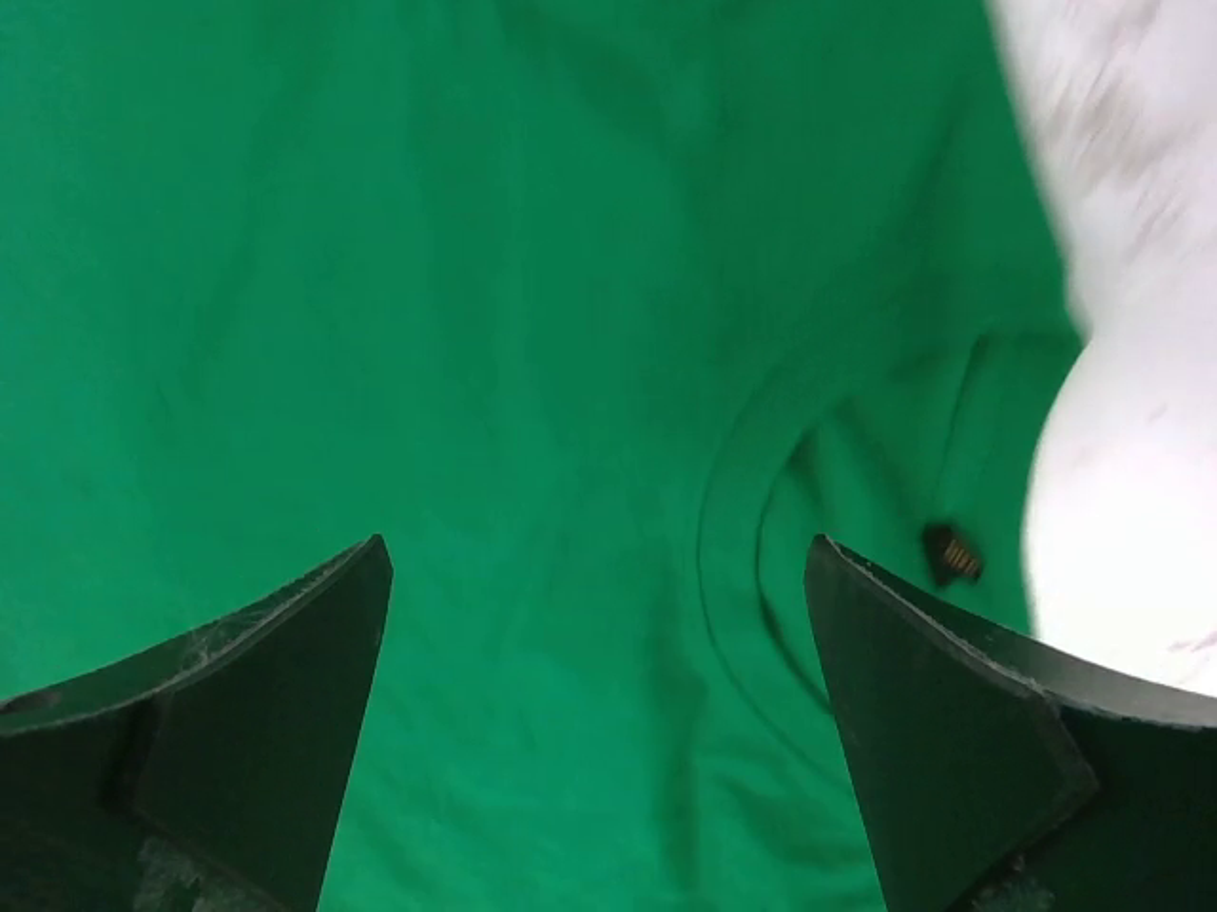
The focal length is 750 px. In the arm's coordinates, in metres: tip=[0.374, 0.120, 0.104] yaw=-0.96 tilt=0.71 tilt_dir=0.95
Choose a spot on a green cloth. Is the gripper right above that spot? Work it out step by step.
Green cloth: at (598, 303)
Going straight down, the gripper lands at: (675, 469)
Offset right in the image ≈ -0.024 m
Offset up in the image ≈ 0.051 m
Image right, in the arm's axes = (cos(yaw), sin(yaw)) = (cos(-0.96), sin(-0.96)) = (0.574, -0.819)
Image up, in the arm's axes = (-sin(yaw), cos(yaw)) = (0.819, 0.574)
Move = offset right * image right + offset up * image up = -0.024 * (0.574, -0.819) + 0.051 * (0.819, 0.574) = (0.028, 0.049) m
Target = tip + move = (0.374, 0.120) + (0.028, 0.049) = (0.402, 0.169) m
Length of the move = sqrt(0.028^2 + 0.049^2) = 0.056 m
Lined up (within 0.02 m)? 0.056 >= 0.02, so no
